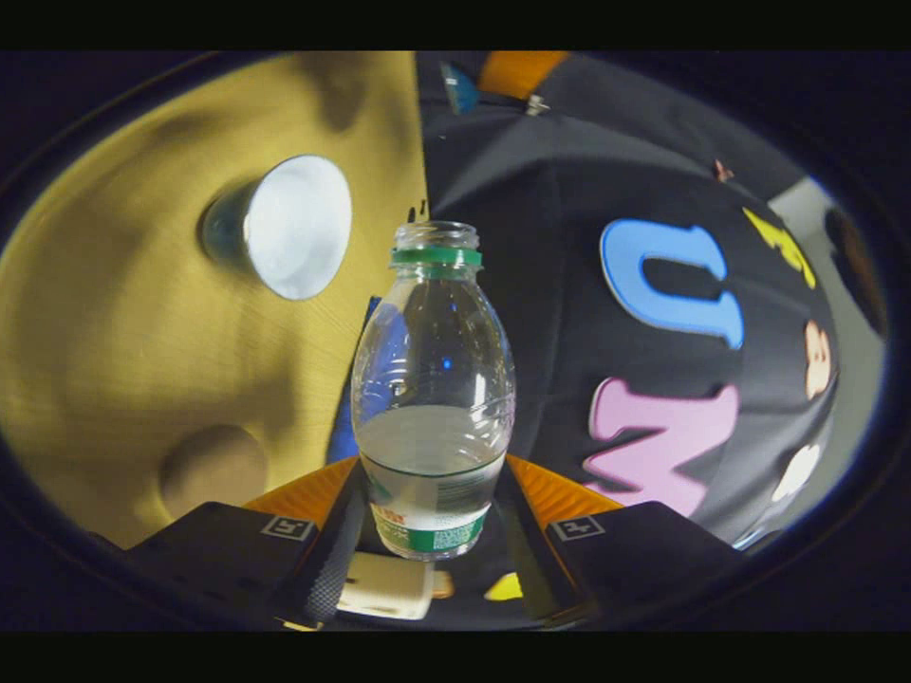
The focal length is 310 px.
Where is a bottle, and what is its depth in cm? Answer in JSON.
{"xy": [433, 376], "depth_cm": 10.0}
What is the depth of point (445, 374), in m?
0.10
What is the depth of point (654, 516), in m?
0.07
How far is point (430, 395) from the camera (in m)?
0.10
